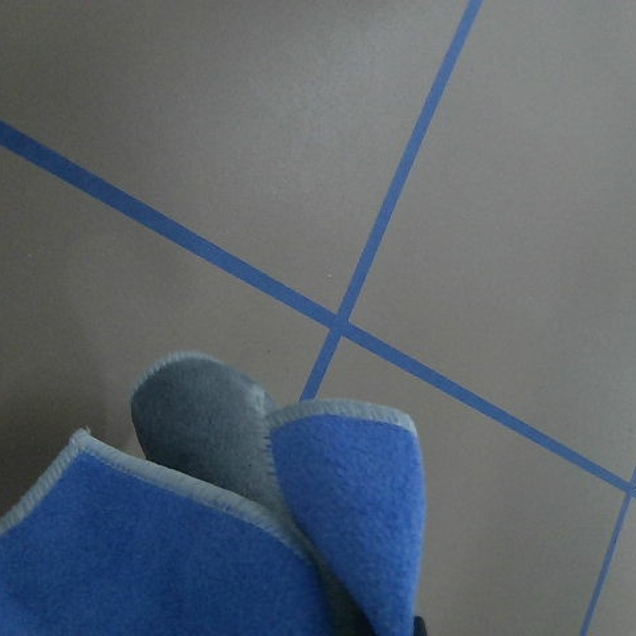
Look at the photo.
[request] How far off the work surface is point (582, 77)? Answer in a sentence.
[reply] It's 0.0 inches up.
